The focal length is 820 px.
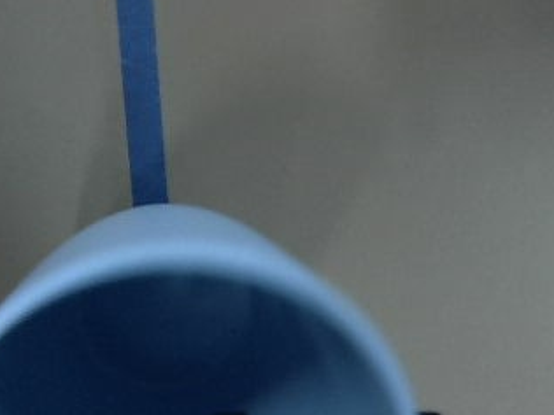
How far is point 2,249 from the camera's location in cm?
23.1

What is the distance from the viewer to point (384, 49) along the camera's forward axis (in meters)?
0.239

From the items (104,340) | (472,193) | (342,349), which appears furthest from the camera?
(472,193)

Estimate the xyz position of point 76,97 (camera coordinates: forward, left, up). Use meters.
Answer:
(0.225, 0.056, 0.031)

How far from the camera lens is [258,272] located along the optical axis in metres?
0.176

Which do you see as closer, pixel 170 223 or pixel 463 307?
pixel 170 223

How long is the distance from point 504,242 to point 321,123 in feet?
0.233

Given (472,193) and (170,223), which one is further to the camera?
(472,193)

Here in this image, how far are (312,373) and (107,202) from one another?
0.258ft

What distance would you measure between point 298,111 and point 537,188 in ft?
0.265

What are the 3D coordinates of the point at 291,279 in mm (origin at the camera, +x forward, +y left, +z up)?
(177, -3, -15)

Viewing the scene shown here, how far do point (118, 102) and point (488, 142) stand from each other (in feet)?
0.367

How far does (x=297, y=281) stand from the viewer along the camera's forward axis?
0.178 metres

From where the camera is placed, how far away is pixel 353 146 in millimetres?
243

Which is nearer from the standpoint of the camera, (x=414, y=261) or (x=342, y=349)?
(x=342, y=349)

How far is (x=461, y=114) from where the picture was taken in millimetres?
248

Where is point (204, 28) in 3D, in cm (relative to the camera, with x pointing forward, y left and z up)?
(22.8, 2.0, 5.0)

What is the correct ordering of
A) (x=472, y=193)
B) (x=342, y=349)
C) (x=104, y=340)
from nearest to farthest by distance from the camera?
(x=342, y=349)
(x=104, y=340)
(x=472, y=193)

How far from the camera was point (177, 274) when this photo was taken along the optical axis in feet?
0.736

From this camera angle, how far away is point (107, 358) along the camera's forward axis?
230 millimetres

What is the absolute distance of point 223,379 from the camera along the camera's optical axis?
236 mm

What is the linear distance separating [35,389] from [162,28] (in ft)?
0.330

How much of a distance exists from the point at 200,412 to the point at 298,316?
41 millimetres
